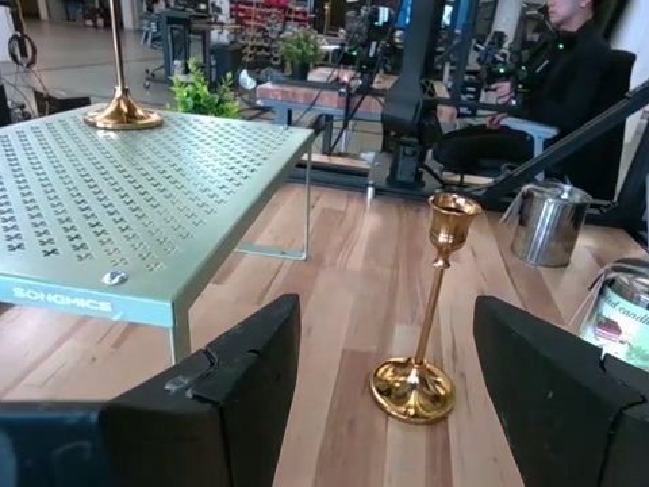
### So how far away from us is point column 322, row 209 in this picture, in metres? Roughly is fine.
approximately 0.67 metres

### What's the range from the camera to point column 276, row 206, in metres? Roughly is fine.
approximately 0.66 metres

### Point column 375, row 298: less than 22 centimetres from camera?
no

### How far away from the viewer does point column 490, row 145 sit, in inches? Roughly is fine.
approximately 76 inches

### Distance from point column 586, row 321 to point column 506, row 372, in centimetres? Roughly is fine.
approximately 37 centimetres

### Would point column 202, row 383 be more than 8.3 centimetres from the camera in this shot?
no

